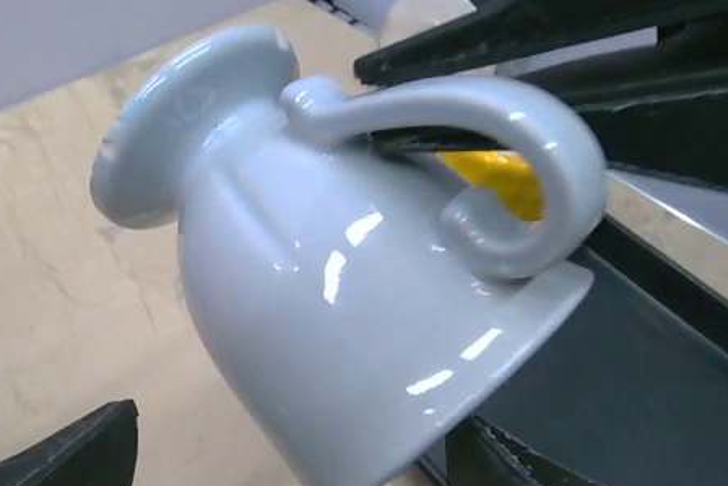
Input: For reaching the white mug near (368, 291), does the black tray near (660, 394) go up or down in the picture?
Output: up
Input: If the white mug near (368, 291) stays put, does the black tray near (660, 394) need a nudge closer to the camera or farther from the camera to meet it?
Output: closer
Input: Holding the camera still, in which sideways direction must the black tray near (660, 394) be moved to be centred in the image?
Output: left
